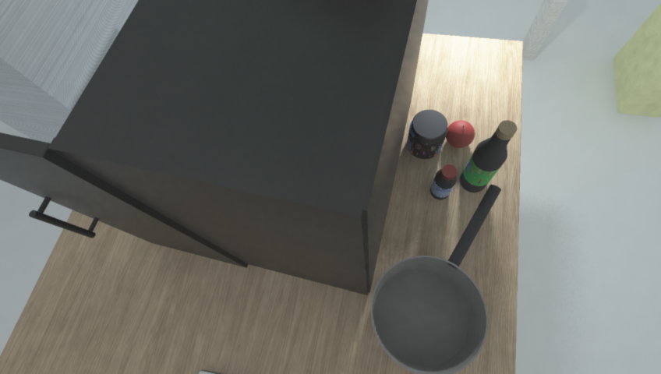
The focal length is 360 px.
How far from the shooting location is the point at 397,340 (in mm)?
715

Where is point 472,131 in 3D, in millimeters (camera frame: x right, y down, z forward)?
(325, -128, 820)

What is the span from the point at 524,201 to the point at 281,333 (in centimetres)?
143.2

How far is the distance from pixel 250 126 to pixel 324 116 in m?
0.061

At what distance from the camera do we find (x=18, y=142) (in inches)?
12.22

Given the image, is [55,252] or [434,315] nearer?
[434,315]

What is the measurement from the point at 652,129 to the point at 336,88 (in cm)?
219.1

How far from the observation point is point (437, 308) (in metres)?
0.730

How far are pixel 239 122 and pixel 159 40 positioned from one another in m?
0.132

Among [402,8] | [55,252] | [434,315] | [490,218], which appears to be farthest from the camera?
[55,252]

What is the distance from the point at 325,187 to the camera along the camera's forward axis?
26.4cm

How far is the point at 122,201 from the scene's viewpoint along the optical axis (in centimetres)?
40.4

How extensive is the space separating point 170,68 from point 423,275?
62.5 cm

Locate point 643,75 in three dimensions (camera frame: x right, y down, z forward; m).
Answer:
(1.464, -0.520, 1.676)

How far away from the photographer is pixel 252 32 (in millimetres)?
331

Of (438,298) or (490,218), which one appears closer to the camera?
(438,298)

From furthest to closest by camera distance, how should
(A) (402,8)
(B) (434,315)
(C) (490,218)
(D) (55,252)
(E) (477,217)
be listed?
1. (D) (55,252)
2. (C) (490,218)
3. (B) (434,315)
4. (E) (477,217)
5. (A) (402,8)

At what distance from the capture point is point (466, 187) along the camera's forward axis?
810 mm

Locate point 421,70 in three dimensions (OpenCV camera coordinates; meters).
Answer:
(0.244, -0.313, 0.962)

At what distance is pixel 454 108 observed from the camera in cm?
90.7

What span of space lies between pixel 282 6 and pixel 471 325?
64.6 centimetres

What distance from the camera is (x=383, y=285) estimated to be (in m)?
0.758

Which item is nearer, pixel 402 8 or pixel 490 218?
pixel 402 8
